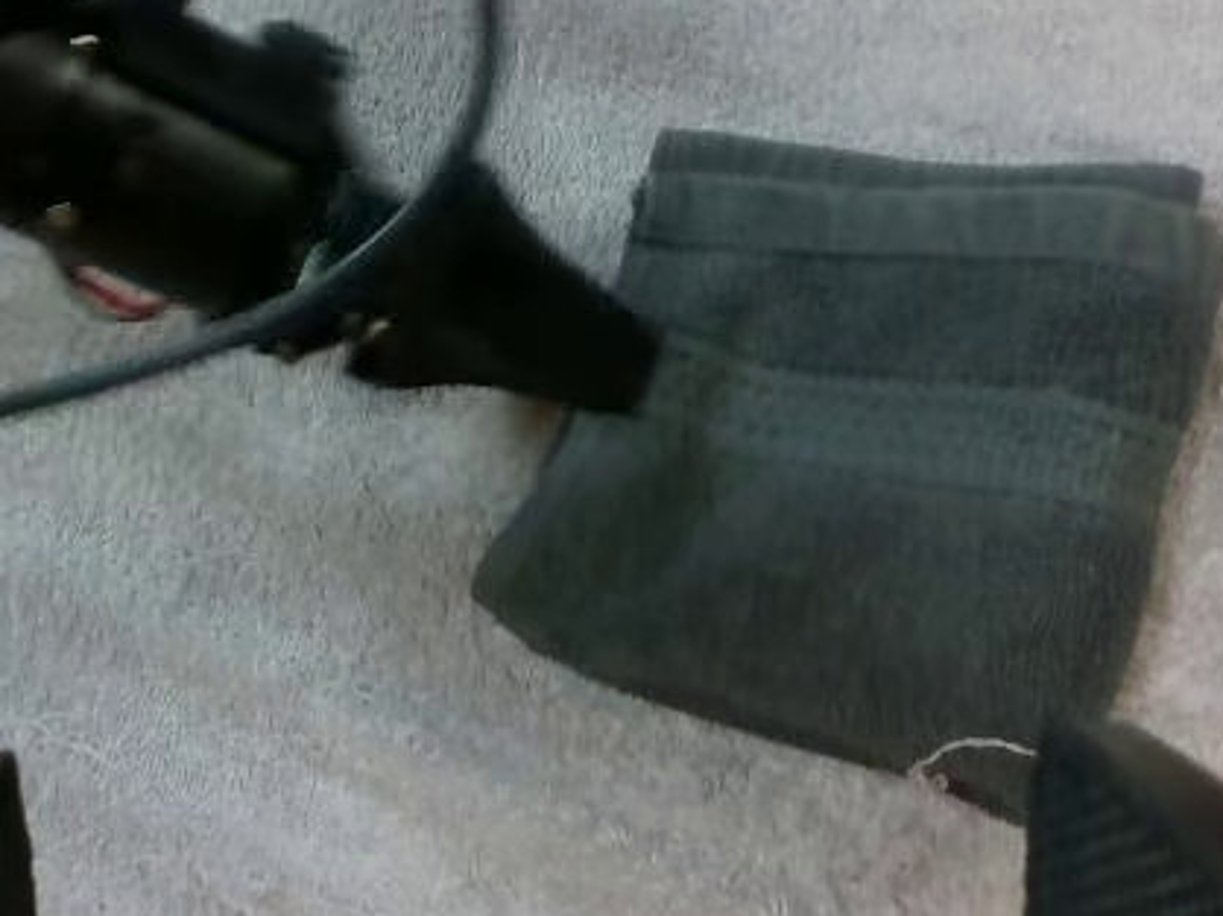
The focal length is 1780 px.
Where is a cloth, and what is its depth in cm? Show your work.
Location: (861, 534)
Edge pixels: (765, 732), (950, 167)
Size in pixels = √((950 − 765)² + (732 − 167)²) = 595 px
True size ≈ 15.5 cm
Depth = focal length × true size ÷ size in pixels = 1780 × 15.5 ÷ 595 = 46.4 cm
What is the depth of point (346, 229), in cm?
36.4
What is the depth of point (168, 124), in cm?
35.0
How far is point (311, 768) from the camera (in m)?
0.467
